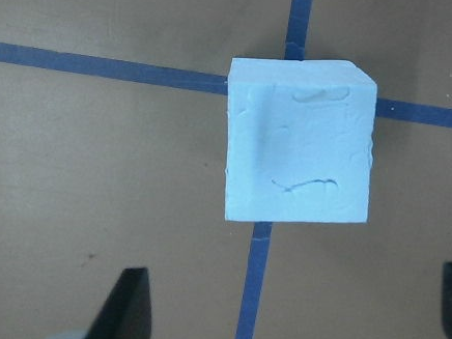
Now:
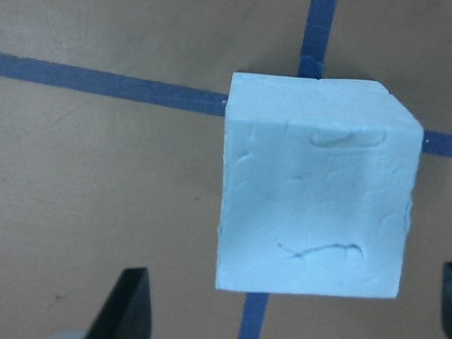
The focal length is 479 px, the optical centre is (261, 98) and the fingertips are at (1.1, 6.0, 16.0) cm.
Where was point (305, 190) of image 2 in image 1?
[290, 137]
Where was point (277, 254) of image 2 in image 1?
[272, 189]
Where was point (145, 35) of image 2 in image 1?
[160, 30]
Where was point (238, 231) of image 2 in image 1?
[241, 171]
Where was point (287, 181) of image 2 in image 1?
[277, 130]
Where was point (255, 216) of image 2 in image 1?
[254, 158]
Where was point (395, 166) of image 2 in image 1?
[358, 114]
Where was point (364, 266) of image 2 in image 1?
[339, 197]
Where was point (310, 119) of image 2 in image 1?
[292, 82]
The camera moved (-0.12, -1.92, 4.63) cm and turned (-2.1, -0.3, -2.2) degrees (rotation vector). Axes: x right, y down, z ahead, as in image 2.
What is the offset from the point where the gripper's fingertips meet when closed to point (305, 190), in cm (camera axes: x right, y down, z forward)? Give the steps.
Match in image 1: (290, 137)
Lens distortion: small
With the camera's turn undone = (290, 137) rotated by (2.1, 0.3, 2.2) degrees = (291, 121)
Disparity in y = 121 − 190 = -69 px
Pixels from centre = 121 − 98 = 23 px
Depth = (focal length × move down − pixels from centre × move ahead) ÷ disparity = (479 × (-1.92) − 23 × 4.63) ÷ (-69) = (-919.68 − 106.49) ÷ (-69) = -1026.17 ÷ (-69) = 14.9 cm
Right of the camera = (x − centre x) × depth ÷ focal length = (305 − 261) × 14.9 ÷ 479 = 1.4 cm
Down from the camera = (y − centre y) × depth ÷ focal length = (190 − 98) × 14.9 ÷ 479 = 2.9 cm
Offset = (right, down, depth) − fingertips = (1.4, 2.9, 14.9) − (1.1, 6.0, 16.0) = (0.3, -3.1, -1.1) cm
Would the fingertips close on that exact spot? no
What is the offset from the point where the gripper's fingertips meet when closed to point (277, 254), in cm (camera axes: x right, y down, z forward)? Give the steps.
Match in image 1: (272, 189)
Lens distortion: small
With the camera's turn undone = (272, 189) rotated by (2.1, 0.3, 2.2) degrees = (271, 171)
Disparity in y = 171 − 254 = -83 px
Pixels from centre = 171 − 98 = 73 px
Depth = (focal length × move down − pixels from centre × move ahead) ÷ disparity = (479 × (-1.92) − 73 × 4.63) ÷ (-83) = (-919.68 − 337.99) ÷ (-83) = -1257.67 ÷ (-83) = 15.2 cm
Right of the camera = (x − centre x) × depth ÷ focal length = (277 − 261) × 15.2 ÷ 479 = 0.5 cm
Down from the camera = (y − centre y) × depth ÷ focal length = (254 − 98) × 15.2 ÷ 479 = 5.0 cm
Offset = (right, down, depth) − fingertips = (0.5, 5.0, 15.2) − (1.1, 6.0, 16.0) = (-0.6, -1.0, -0.8) cm
Would the fingertips close on that exact spot? maybe
